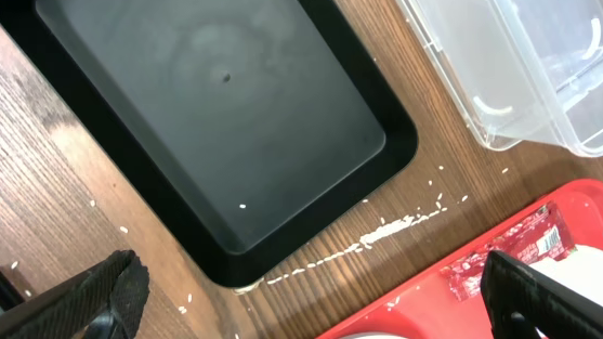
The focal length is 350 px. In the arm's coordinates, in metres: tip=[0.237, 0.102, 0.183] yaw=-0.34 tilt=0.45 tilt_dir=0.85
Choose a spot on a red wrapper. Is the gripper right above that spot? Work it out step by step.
Red wrapper: pixel (536, 239)
Spot straight below the gripper: (271, 175)
Offset right in the image ≈ 0.247 m
Offset up in the image ≈ -0.063 m
Image right, in the arm's axes = (cos(yaw), sin(yaw)) = (cos(-0.34), sin(-0.34)) = (0.943, -0.333)
Image up, in the arm's axes = (-sin(yaw), cos(yaw)) = (0.333, 0.943)
Move = offset right * image right + offset up * image up = 0.247 * (0.943, -0.333) + (-0.063) * (0.333, 0.943) = (0.212, -0.142) m
Goal = tip + move = (0.237, 0.102) + (0.212, -0.142) = (0.449, -0.040) m
Distance to move = sqrt(0.212^2 + (-0.142)^2) = 0.255 m
Lined up (within 0.02 m)? 0.255 >= 0.02, so no
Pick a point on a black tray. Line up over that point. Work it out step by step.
Black tray: pixel (195, 48)
Spot straight below the gripper: (271, 175)
Offset right in the image ≈ -0.059 m
Offset up in the image ≈ 0.102 m
Image right, in the arm's axes = (cos(yaw), sin(yaw)) = (cos(-0.34), sin(-0.34)) = (0.943, -0.333)
Image up, in the arm's axes = (-sin(yaw), cos(yaw)) = (0.333, 0.943)
Move = offset right * image right + offset up * image up = -0.059 * (0.943, -0.333) + 0.102 * (0.333, 0.943) = (-0.022, 0.116) m
Goal = tip + move = (0.237, 0.102) + (-0.022, 0.116) = (0.215, 0.218) m
Distance to move = sqrt((-0.022)^2 + 0.116^2) = 0.118 m
Lined up already (within 0.02 m)? 0.118 >= 0.02, so no
